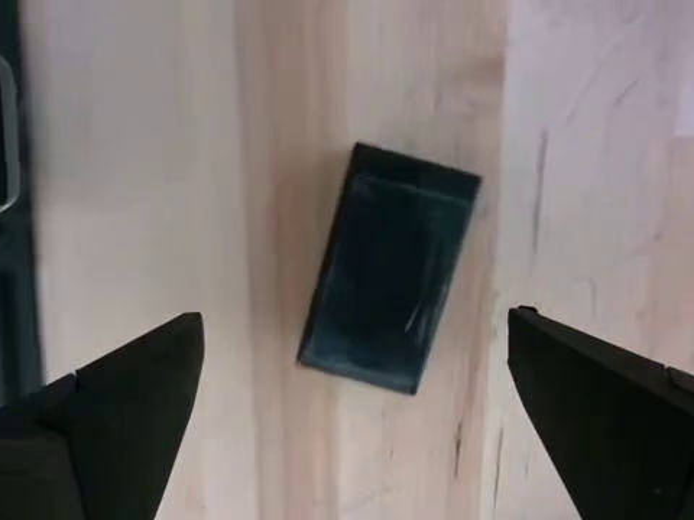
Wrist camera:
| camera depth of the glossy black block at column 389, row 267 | 12.2 cm. |
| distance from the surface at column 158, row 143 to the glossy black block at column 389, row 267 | 7.8 cm. |
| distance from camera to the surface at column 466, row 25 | 12.9 cm. |
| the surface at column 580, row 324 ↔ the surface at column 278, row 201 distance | 9.5 cm. |
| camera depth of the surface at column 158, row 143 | 13.6 cm. |
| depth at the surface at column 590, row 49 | 12.9 cm. |
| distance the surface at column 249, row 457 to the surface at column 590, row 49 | 15.5 cm. |
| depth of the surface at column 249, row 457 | 14.9 cm. |
